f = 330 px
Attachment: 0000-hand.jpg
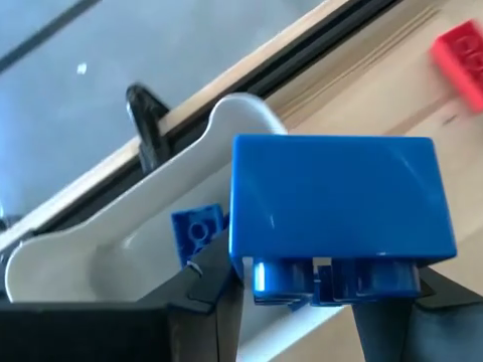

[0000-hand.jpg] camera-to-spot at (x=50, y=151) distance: 56.6 in.
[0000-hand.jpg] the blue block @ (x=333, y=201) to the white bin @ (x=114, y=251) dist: 10.4 in.
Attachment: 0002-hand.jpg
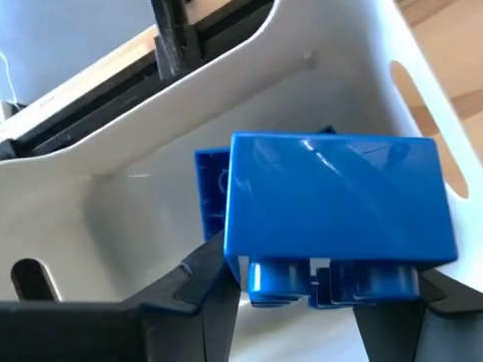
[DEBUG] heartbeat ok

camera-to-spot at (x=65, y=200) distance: 7.9 in.
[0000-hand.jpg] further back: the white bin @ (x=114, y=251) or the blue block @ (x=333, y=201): The white bin.
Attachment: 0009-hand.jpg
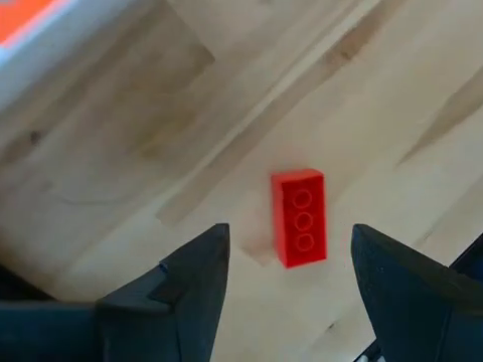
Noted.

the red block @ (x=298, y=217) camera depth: 8.9 in.
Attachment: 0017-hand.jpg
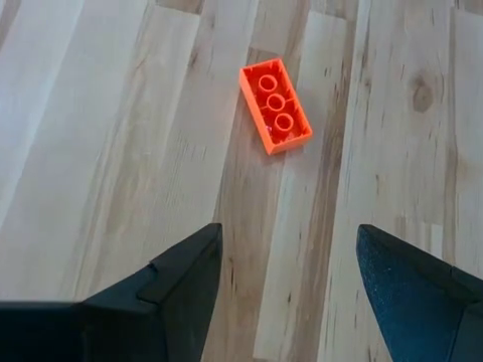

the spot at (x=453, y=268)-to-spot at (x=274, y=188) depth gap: 6.8 in.
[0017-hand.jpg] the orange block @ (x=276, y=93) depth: 9.6 in.
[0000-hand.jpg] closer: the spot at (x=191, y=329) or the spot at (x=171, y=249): The spot at (x=191, y=329).
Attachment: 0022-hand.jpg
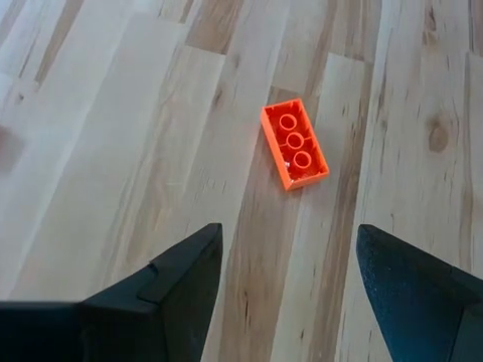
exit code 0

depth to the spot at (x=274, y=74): 11.2 in.
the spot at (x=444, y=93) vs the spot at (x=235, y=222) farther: The spot at (x=444, y=93).
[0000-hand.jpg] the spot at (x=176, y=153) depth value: 10.8 in.
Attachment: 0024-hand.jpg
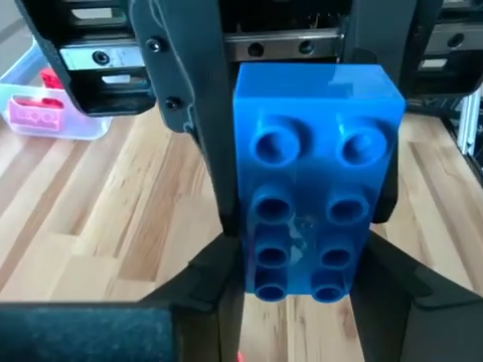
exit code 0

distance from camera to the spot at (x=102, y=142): 18.3 in.
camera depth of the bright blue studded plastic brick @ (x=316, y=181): 2.9 in.
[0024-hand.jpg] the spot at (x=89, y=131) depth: 18.0 in.
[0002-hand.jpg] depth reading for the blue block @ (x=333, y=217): 2.3 in.
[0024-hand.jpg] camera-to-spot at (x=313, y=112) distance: 2.5 in.
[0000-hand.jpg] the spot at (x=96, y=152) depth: 54.3 in.
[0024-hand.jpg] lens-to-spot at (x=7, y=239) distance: 13.8 in.
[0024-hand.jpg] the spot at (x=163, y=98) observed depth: 4.3 in.
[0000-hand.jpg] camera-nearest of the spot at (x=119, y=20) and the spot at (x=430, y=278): The spot at (x=430, y=278).
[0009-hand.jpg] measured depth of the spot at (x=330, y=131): 9.3 in.
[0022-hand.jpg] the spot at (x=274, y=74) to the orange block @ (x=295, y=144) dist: 3.0 in.
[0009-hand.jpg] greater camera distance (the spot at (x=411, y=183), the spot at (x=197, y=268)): The spot at (x=411, y=183).
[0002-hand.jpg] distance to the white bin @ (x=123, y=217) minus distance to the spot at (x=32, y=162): 2.4 in.
